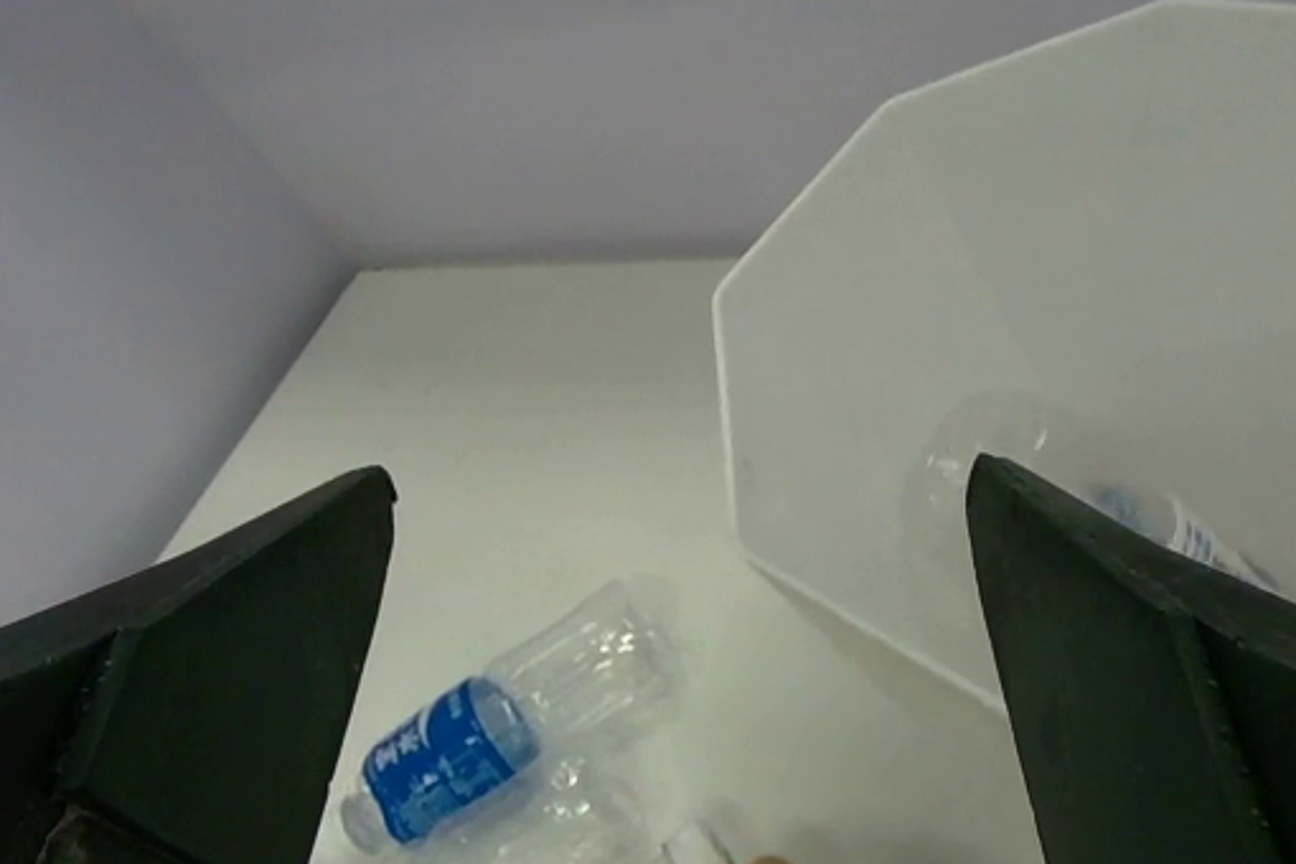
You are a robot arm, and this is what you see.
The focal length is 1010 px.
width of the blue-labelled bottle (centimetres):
6
